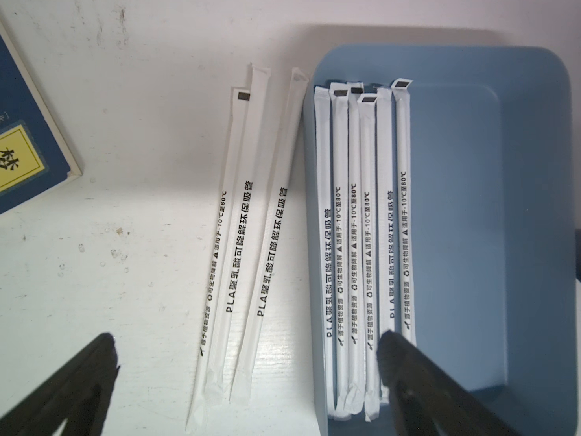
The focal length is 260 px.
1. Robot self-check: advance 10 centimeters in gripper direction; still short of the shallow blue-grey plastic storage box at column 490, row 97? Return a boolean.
true
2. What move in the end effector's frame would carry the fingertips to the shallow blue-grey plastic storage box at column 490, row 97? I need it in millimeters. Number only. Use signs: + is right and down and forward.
[+195, -58, +167]
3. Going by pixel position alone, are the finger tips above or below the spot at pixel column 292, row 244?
below
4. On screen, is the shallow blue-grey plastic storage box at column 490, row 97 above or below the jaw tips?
above
